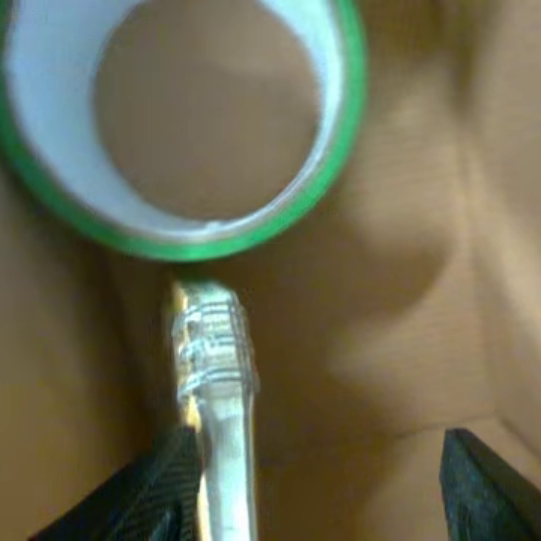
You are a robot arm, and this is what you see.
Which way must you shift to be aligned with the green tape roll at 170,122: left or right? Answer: left
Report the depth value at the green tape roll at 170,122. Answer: about 0.167 m
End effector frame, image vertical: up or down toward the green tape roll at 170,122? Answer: up
